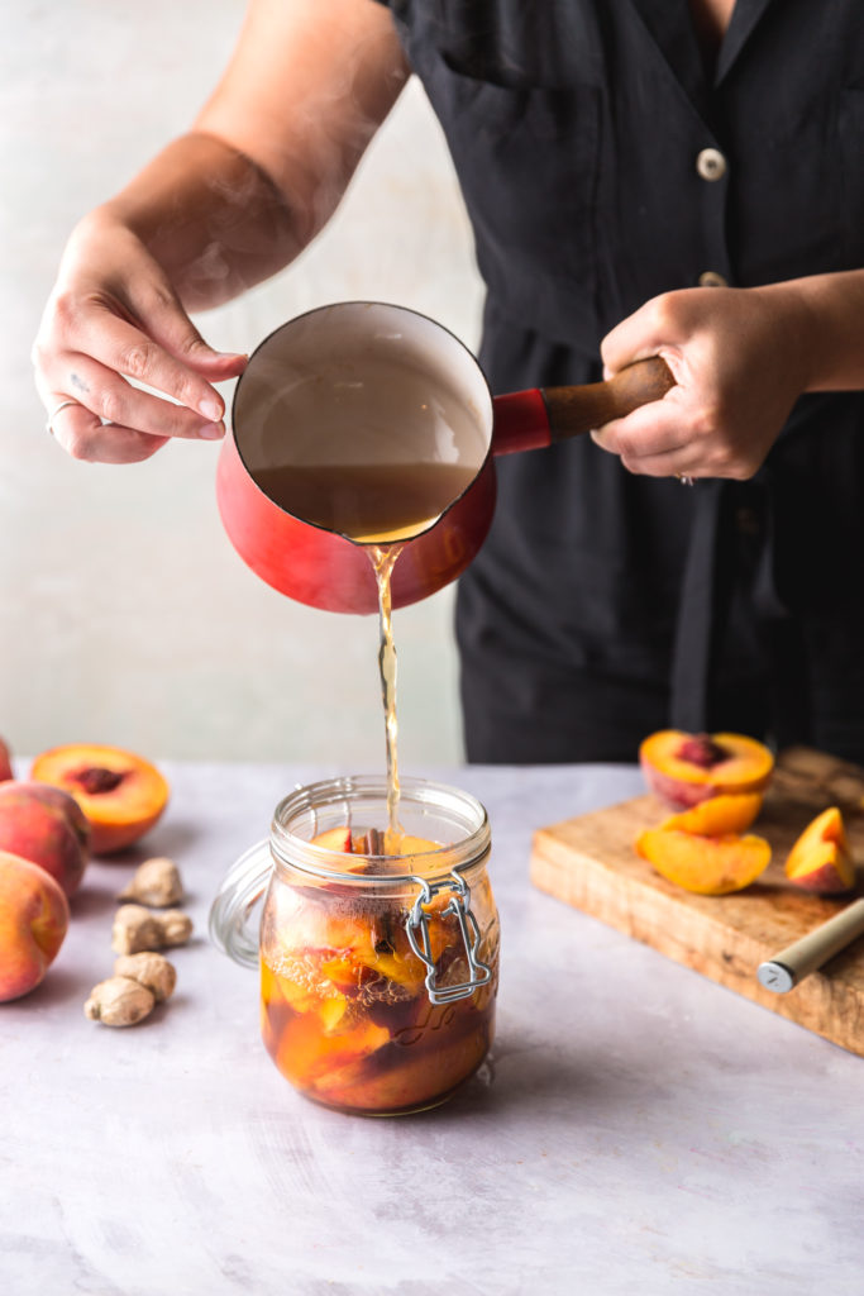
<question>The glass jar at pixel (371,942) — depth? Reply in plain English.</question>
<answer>Estimated at 85.6 centimeters.</answer>
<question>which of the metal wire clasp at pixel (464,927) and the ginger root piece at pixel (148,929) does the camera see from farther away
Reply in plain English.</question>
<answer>The ginger root piece is farther.</answer>
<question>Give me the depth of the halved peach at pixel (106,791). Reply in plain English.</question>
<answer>I'd say 114.8 centimeters.</answer>
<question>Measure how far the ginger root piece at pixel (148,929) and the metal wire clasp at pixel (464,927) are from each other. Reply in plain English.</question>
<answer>About 23.6 centimeters, straight-line.</answer>
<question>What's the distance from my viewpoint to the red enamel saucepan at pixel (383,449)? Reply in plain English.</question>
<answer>I'd say 94.7 centimeters.</answer>
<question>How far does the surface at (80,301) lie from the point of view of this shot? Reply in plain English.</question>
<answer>Roughly 97.9 centimeters.</answer>
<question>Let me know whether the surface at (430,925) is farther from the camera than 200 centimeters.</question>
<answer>no</answer>
